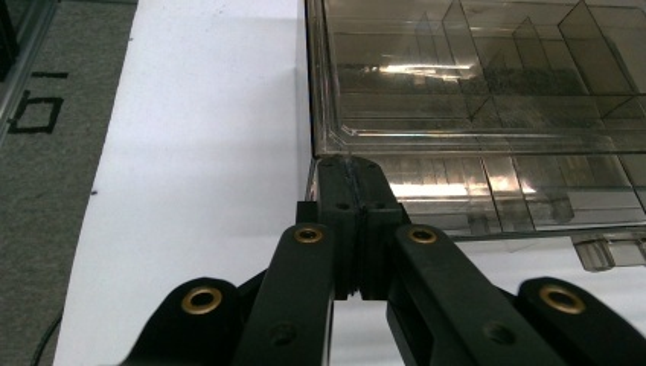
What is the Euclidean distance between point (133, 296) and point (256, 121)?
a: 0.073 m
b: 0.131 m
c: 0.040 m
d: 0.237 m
b
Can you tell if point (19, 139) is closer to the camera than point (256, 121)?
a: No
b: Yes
a
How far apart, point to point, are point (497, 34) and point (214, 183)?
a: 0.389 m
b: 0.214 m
b
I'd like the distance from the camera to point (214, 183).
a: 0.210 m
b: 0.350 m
a
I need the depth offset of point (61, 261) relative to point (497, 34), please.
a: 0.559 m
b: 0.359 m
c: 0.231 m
a
